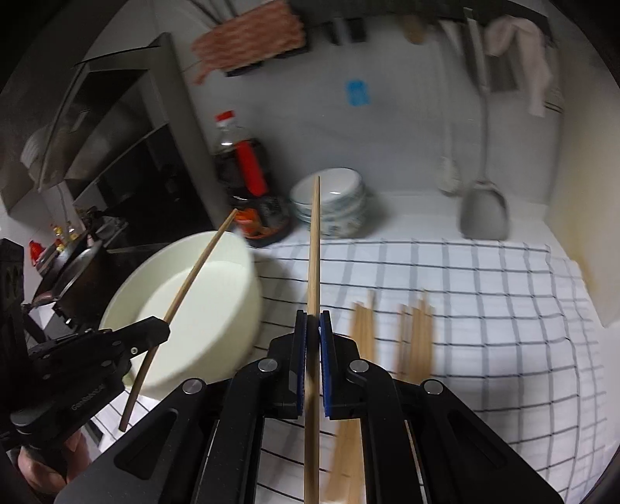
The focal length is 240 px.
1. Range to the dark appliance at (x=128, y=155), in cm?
40.6
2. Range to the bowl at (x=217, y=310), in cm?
32.3
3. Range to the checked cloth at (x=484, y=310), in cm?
23.7
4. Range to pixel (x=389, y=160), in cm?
37.9
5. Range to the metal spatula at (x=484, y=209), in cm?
28.6
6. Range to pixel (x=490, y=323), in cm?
22.2
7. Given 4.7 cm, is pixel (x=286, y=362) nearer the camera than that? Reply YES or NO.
NO.
